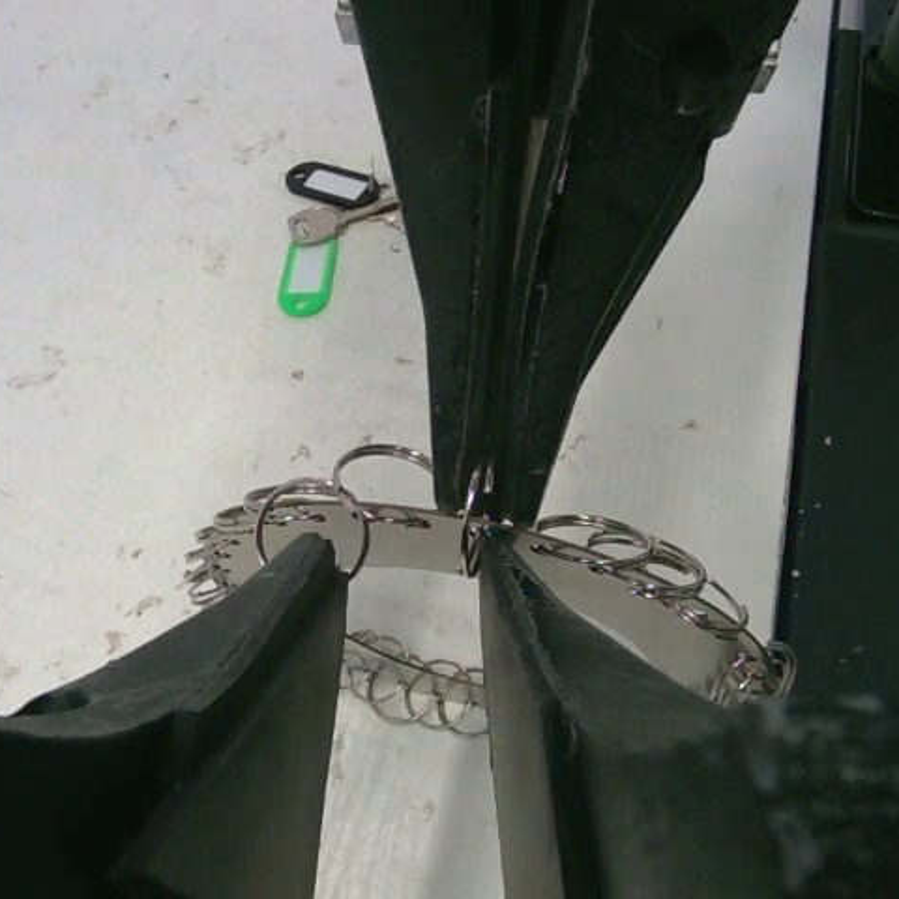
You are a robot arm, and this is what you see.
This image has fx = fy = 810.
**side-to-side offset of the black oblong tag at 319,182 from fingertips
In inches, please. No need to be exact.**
Left 2in.

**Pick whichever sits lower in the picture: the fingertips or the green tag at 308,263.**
The fingertips.

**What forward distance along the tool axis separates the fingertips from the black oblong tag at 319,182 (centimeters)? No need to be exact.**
26cm.

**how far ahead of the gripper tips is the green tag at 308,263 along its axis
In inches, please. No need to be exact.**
8in.

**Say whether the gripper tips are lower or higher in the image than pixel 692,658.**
Higher.

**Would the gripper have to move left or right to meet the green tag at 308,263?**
Left.

